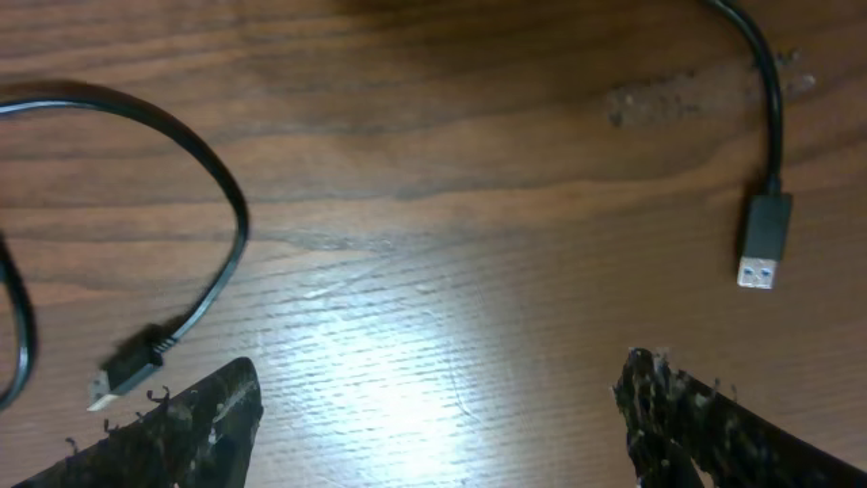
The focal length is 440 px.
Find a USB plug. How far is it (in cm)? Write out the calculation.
Position in the image: (766, 229)
Opposite edges: (754, 287), (772, 194)
Apparent size = √((772 − 754)² + (287 − 194)²) = 95 px
Physical size ≈ 3.9 cm
Distance = focal length × physical size / apparent size = 440 × 3.9 / 95 = 18.1 cm
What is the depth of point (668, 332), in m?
0.20
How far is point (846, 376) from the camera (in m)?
0.21
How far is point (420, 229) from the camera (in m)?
0.18
